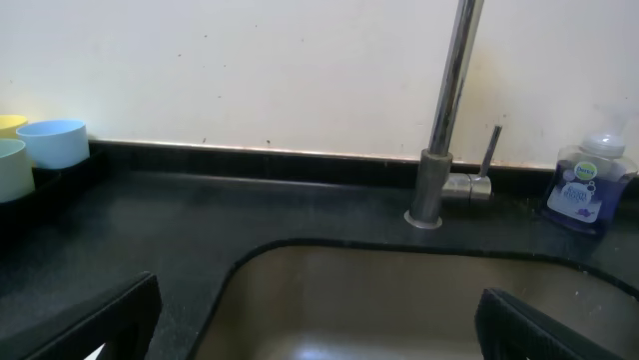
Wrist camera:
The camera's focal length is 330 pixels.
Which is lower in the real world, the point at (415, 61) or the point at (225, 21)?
the point at (415, 61)
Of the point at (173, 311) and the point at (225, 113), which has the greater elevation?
the point at (225, 113)
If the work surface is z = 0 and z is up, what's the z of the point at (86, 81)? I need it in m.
about 0.134 m
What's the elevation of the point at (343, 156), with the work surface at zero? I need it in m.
about 0.046 m
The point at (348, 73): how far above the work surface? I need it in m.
about 0.164 m
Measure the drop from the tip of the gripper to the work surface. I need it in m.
about 0.163 m
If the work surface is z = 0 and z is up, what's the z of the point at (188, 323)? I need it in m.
about 0.000 m
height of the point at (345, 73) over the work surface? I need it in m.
about 0.163 m
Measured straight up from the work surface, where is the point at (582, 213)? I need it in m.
about 0.026 m
